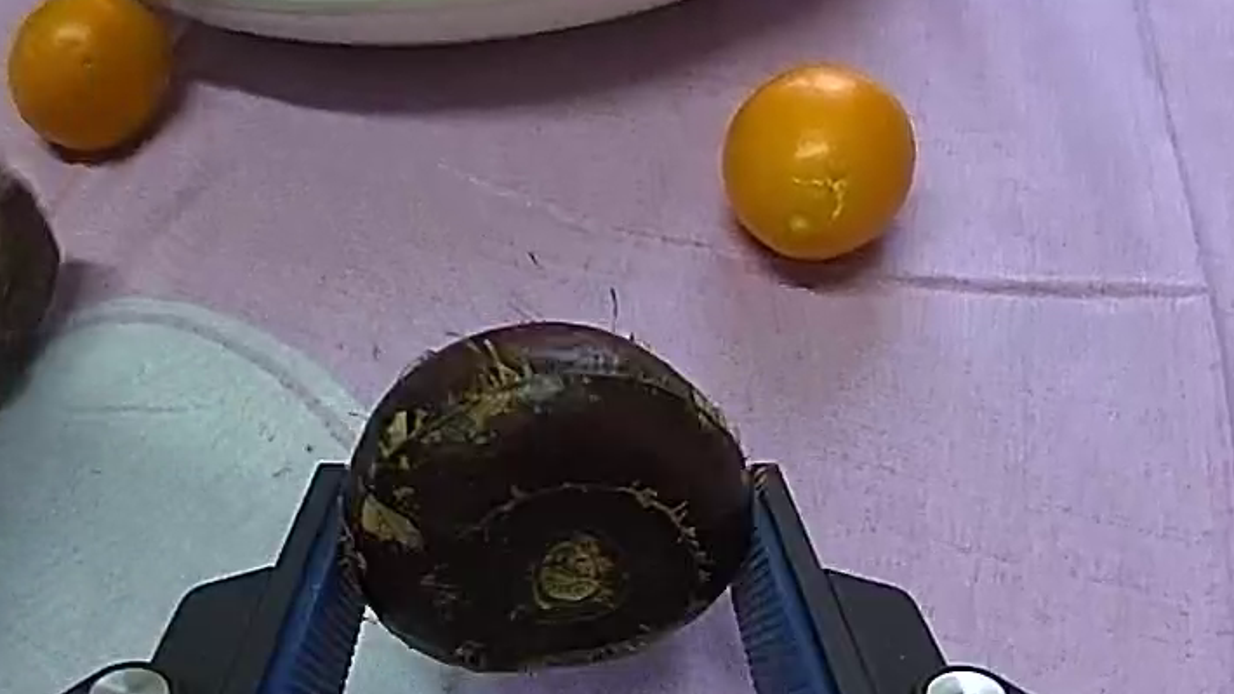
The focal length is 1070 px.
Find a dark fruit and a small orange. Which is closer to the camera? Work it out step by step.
Dark fruit: pixel (541, 494), depth ≈ 9.9 cm
Small orange: pixel (821, 141), depth ≈ 17.9 cm
Depths: 9.9 < 17.9
Closer to the camera: dark fruit
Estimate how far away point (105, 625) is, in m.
0.149
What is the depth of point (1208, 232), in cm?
19.0
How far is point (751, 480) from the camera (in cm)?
11.0
